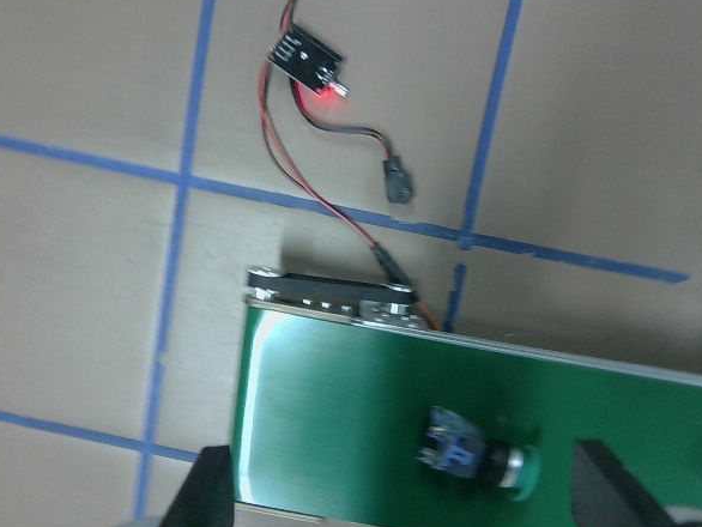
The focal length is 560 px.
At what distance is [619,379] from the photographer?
0.395 metres

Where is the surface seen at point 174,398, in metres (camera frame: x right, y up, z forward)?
(-0.155, -0.118, 0.490)

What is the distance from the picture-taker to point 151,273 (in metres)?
0.477

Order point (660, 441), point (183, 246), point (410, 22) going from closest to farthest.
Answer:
point (660, 441) → point (410, 22) → point (183, 246)

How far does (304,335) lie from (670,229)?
0.308 m

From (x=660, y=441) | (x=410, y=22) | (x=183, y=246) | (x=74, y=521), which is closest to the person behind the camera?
(x=660, y=441)

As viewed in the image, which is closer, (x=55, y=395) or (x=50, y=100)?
(x=50, y=100)

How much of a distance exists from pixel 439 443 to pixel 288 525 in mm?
185

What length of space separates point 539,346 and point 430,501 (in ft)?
0.511

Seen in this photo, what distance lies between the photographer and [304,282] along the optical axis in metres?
0.407

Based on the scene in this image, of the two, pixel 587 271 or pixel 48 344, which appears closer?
pixel 587 271

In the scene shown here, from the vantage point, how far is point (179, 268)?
1.560 ft

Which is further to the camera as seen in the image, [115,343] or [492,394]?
[115,343]

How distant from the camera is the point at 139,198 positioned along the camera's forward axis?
0.470 meters

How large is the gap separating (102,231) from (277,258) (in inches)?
5.97

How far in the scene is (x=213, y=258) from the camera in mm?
473

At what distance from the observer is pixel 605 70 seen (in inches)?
17.20

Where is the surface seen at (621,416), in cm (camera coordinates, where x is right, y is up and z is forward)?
(19.4, -11.0, 39.8)

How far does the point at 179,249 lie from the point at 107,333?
0.326ft

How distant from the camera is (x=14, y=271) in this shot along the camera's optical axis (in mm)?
483

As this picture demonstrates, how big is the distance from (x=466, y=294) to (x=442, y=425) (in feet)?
0.375

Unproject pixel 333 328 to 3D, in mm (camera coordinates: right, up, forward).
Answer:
(-12, -47, 400)

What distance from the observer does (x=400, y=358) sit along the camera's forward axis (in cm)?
40.0
